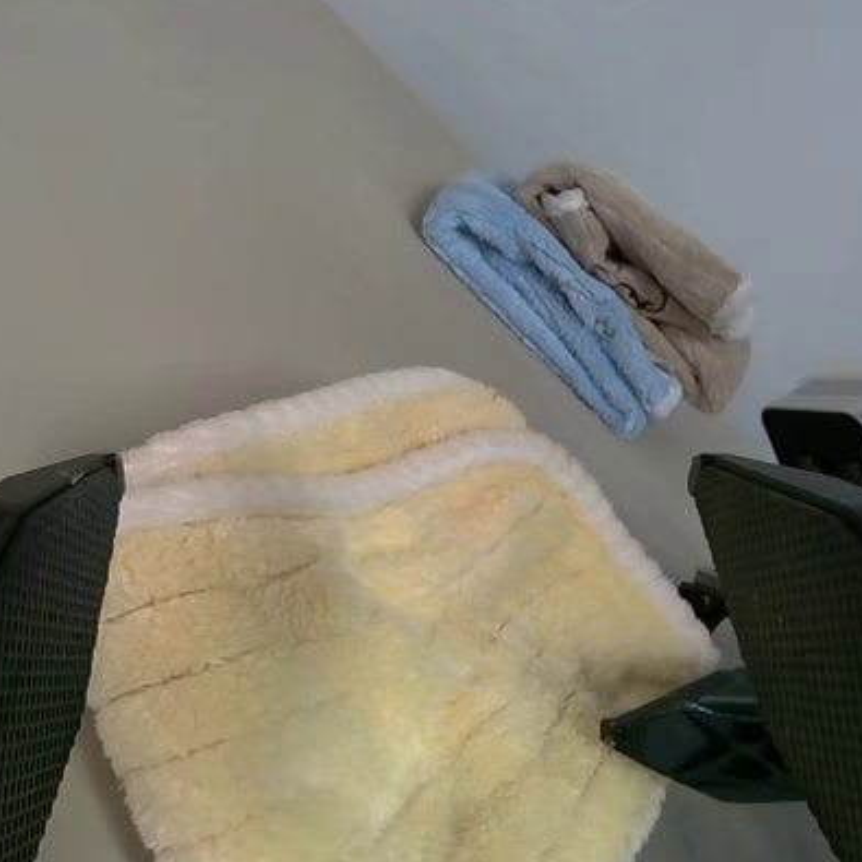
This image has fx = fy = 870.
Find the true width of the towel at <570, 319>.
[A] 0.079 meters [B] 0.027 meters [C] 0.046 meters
[C] 0.046 meters
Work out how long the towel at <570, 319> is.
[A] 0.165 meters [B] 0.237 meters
[A] 0.165 meters
